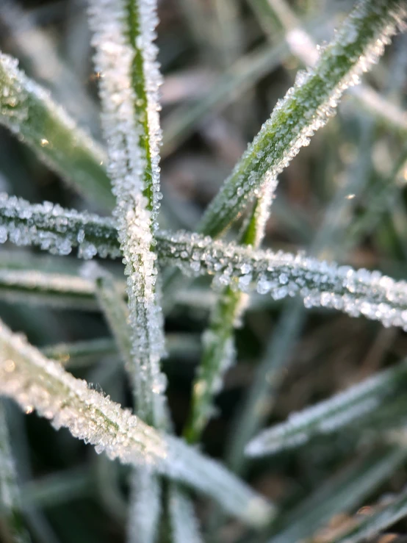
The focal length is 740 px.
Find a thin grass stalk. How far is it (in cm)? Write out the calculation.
Position in the image: (294, 319)
Edge pixels: (229, 464), (370, 128)
Apparent size = √((370 − 229)² + (464 − 128)²) = 364 px
Actual size ≈ 5.0 cm
Depth = focal length × actual size / apparent size = 740 × 5.0 / 364 = 10.2 cm
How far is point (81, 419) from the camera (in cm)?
6.4
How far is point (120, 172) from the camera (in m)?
0.063
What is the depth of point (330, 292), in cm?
7.0
